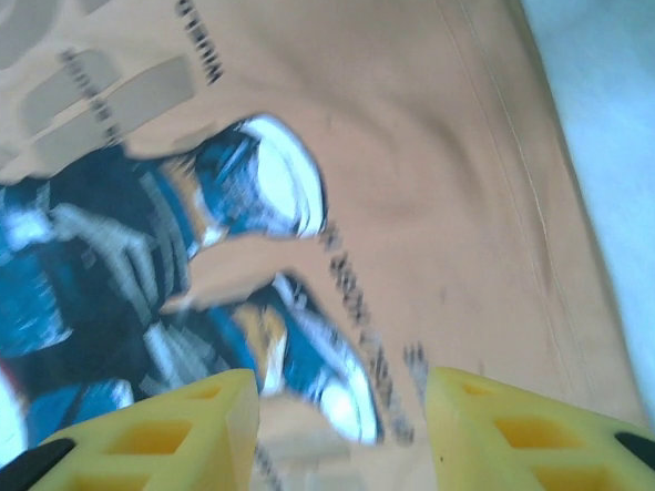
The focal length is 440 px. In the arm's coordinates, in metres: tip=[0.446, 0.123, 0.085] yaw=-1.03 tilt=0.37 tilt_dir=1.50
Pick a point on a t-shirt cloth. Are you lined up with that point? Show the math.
T-shirt cloth: pixel (452, 255)
Where the gripper would land: (400, 272)
Error right in the picture: about 0.018 m
Error up in the picture: about 0.008 m
Picture right, in the arm's axes = (cos(yaw), sin(yaw)) = (cos(-1.03), sin(-1.03)) = (0.515, -0.857)
Picture up, in the arm's axes = (-sin(yaw), cos(yaw)) = (0.857, 0.515)
Move = error right * picture right + error up * picture up = 0.018 * (0.515, -0.857) + 0.008 * (0.857, 0.515) = (0.016, -0.011) m
Goal = tip + move = (0.446, 0.123) + (0.016, -0.011) = (0.462, 0.112) m
Length of the move = sqrt(0.016^2 + (-0.011)^2) = 0.019 m
Lined up (within 0.02 m)? 0.019 < 0.02, so yes
